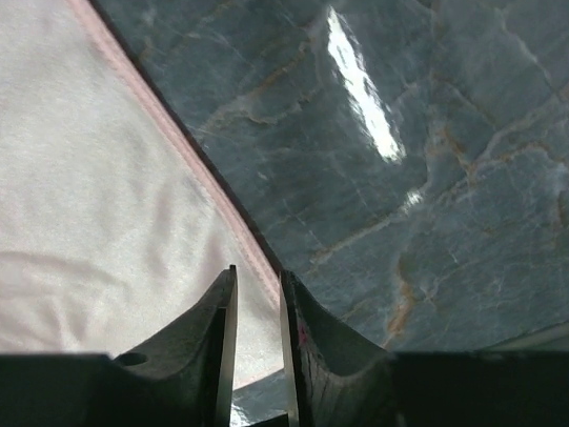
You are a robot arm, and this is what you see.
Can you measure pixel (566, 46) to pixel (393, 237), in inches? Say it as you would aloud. Three inches
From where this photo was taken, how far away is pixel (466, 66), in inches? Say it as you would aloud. Six inches
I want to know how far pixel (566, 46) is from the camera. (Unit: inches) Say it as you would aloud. Six inches
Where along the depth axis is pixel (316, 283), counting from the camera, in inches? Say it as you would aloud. Seven inches
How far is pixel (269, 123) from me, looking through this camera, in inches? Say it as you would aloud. Six inches
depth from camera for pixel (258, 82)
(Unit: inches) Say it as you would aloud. Six inches
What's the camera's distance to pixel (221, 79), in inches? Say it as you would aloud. Six inches
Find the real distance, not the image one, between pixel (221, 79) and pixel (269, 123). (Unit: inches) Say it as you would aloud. One inch
